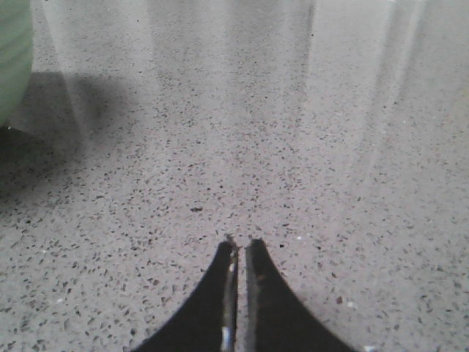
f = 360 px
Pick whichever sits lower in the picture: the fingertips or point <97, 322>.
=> point <97, 322>
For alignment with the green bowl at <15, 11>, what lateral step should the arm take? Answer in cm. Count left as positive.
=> 11.4
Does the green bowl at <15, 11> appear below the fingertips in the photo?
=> no
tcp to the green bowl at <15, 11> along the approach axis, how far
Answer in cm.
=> 10.6
